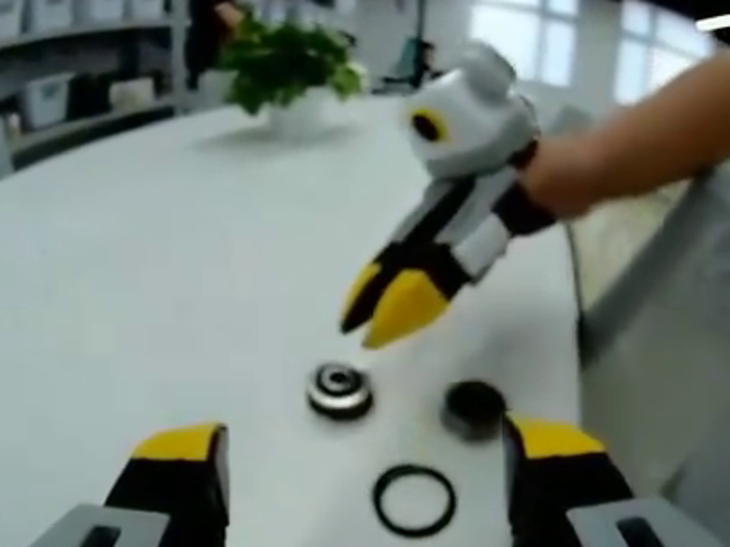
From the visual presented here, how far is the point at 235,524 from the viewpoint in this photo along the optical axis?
0.160 metres

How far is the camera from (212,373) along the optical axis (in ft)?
0.819

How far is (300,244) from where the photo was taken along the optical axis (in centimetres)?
41.5

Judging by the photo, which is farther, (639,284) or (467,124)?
(639,284)

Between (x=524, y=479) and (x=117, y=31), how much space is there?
2.565m

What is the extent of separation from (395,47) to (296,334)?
16.187ft

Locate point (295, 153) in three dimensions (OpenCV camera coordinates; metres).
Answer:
(-0.141, -0.241, 0.733)

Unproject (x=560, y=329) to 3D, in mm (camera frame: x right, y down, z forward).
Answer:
(176, 52, 311)

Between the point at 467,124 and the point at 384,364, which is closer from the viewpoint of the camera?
the point at 467,124

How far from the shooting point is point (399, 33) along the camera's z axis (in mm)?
4136

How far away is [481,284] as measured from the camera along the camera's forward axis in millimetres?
369

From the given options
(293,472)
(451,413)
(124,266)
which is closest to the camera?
(293,472)

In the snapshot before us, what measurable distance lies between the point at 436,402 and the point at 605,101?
5085mm

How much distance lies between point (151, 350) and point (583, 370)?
372mm

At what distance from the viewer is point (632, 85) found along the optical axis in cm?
347.3

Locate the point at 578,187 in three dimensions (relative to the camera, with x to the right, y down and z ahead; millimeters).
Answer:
(144, -56, 223)

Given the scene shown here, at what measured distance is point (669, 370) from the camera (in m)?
0.206

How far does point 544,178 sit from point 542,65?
4.862 meters

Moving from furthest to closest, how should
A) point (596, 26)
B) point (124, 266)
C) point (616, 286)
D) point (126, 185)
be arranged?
point (596, 26), point (126, 185), point (124, 266), point (616, 286)

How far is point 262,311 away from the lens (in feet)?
1.031

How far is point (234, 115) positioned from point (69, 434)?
1148mm

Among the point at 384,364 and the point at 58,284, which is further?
the point at 58,284

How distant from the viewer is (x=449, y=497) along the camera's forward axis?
0.602 feet
